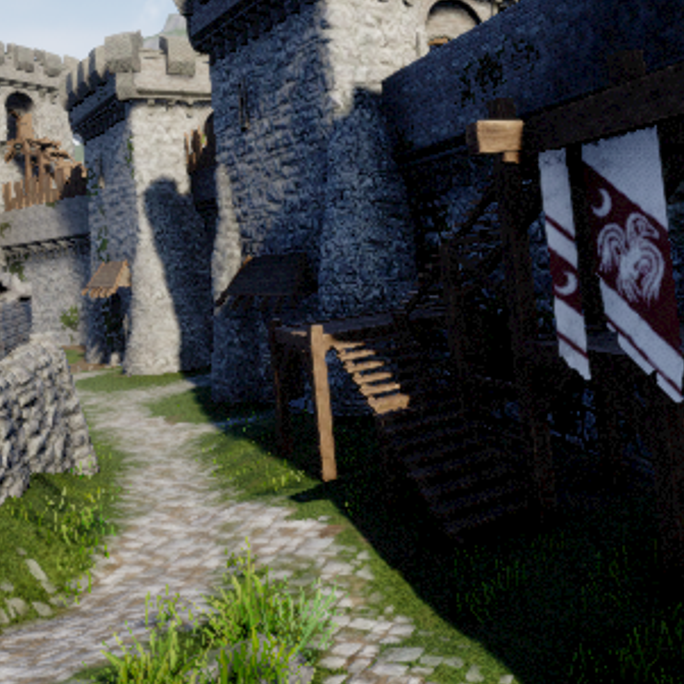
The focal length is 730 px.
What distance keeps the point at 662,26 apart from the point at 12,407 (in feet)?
44.6

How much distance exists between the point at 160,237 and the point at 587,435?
92.7 ft

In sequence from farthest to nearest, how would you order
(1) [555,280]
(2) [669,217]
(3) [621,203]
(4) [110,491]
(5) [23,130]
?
(5) [23,130], (4) [110,491], (2) [669,217], (1) [555,280], (3) [621,203]

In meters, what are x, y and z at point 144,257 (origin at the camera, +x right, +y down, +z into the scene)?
(-9.74, -4.68, 39.23)

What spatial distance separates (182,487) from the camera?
18317mm

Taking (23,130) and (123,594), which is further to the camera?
(23,130)

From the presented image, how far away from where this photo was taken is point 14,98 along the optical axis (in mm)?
61377

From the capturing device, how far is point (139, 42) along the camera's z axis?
37556mm

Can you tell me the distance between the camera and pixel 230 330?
29.3 metres

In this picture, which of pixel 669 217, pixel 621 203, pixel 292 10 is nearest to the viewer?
pixel 621 203

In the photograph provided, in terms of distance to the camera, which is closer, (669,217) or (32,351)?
(669,217)

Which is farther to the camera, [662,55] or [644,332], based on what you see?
[662,55]

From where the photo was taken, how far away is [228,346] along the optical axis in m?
29.4

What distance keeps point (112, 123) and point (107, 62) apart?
4.05 meters

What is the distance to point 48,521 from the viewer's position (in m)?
14.4

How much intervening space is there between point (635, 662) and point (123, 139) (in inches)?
1471

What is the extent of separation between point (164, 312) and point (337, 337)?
2484 centimetres

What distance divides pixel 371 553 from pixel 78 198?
44814 mm

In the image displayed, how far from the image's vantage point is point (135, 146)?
3851 centimetres

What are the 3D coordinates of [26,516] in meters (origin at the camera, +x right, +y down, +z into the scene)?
(-4.95, 2.60, 13.81)

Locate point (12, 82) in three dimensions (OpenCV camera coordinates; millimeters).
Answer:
(-25322, -20765, 59421)

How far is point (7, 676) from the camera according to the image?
894 cm

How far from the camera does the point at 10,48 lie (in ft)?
195
